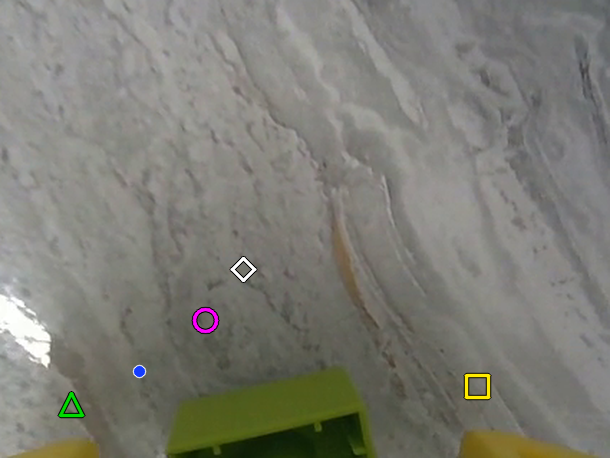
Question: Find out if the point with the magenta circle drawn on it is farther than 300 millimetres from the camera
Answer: no

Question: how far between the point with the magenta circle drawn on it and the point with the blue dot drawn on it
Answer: 16 millimetres

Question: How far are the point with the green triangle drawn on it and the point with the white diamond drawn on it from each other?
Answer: 42 millimetres

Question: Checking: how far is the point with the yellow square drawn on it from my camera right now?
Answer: 112 millimetres

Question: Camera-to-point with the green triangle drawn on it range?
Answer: 104 millimetres

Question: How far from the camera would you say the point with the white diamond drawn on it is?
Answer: 105 millimetres

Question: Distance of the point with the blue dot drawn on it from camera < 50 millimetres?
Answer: no

